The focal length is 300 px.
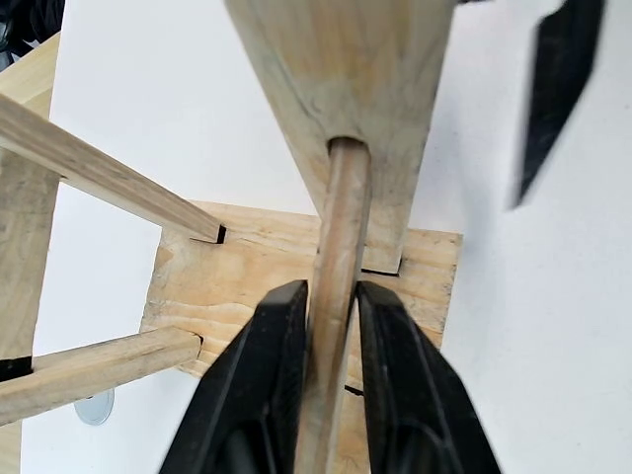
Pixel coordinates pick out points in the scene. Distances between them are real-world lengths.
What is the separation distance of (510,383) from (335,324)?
137 millimetres

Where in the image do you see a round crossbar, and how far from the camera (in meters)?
(339, 222), 0.084 meters

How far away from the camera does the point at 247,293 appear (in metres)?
0.193

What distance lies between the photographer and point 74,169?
0.128 meters

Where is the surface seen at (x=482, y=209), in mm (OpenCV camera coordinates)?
(95, -30, 180)

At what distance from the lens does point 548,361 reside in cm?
16.0

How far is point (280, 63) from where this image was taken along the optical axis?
64mm

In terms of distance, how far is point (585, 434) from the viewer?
15.0 centimetres

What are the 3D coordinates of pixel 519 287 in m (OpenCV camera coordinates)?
(0.110, 0.016, 0.169)

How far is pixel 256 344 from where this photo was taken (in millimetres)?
65

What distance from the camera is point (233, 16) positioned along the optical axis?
57mm

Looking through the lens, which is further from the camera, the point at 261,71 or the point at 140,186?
the point at 140,186

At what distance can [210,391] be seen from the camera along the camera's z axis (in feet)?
0.196

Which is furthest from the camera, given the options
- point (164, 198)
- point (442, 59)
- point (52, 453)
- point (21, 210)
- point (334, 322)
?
point (52, 453)

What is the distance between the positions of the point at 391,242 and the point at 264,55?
8.9 cm

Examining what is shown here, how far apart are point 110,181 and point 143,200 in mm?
18

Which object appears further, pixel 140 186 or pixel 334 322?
pixel 140 186

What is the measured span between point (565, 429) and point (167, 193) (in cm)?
24.6
